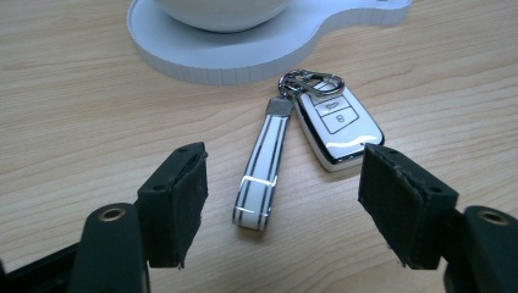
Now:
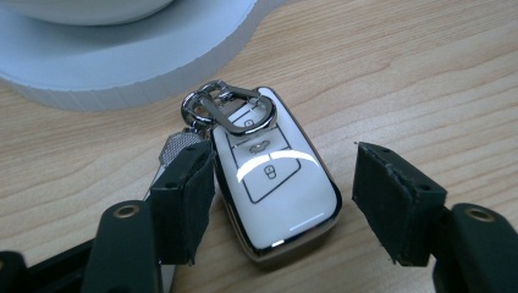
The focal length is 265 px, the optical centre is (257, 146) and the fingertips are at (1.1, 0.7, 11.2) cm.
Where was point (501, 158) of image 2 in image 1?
[488, 129]
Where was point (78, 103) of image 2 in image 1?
[206, 78]
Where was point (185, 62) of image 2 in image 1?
[278, 57]
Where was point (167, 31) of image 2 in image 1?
[261, 39]
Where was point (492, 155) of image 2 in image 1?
[482, 127]
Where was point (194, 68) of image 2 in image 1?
[282, 62]
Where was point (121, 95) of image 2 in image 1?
[235, 74]
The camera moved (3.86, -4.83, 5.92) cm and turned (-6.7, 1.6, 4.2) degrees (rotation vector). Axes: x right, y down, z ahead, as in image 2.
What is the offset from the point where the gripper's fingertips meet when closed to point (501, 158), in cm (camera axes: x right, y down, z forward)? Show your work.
Match in image 1: (488, 129)
Lens distortion: small
With the camera's turn undone = (488, 129) rotated by (6.7, -1.6, -4.2) degrees = (476, 82)
Parallax in y = 82 - 158 = -76 px
Pixels from centre = 82 - 146 = -64 px
Depth = (focal length * move down - pixels from centre * move ahead) / parallax = (265 * (-4.83) - (-64) * 5.92) / (-76) = (-1279.95 - (-378.88)) / (-76) = -901.07 / (-76) = 11.9 cm
Right of the camera = (x - centre x) * depth / focal length = (501 - 257) * 11.9 / 265 = 11.0 cm
Down from the camera = (y - centre y) * depth / focal length = (158 - 146) * 11.9 / 265 = 0.5 cm
Offset = (right, down, depth) - fingertips = (11.0, 0.5, 11.9) - (1.1, 0.7, 11.2) = (9.9, -0.2, 0.7) cm
Would the fingertips close on that exact spot? no
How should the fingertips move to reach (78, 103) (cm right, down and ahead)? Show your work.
Match in image 1: (206, 78)
Lens distortion: small
With the camera's turn undone = (206, 78) rotated by (6.7, -1.6, -4.2) degrees = (190, 48)
Parallax in x = 190 - 78 = 112 px
Pixels from centre = 190 - 257 = -67 px
Depth = (focal length * move right - pixels from centre * move ahead) / parallax = (265 * 3.86 - (-67) * 5.92) / 112 = (1022.9 - (-396.64)) / 112 = 1419.54 / 112 = 12.7 cm
Right of the camera = (x - centre x) * depth / focal length = (78 - 257) * 12.7 / 265 = -8.6 cm
Down from the camera = (y - centre y) * depth / focal length = (103 - 146) * 12.7 / 265 = -2.1 cm
Offset = (right, down, depth) - fingertips = (-8.6, -2.1, 12.7) - (1.1, 0.7, 11.2) = (-9.7, -2.8, 1.5) cm
Would the fingertips close on that exact spot? no
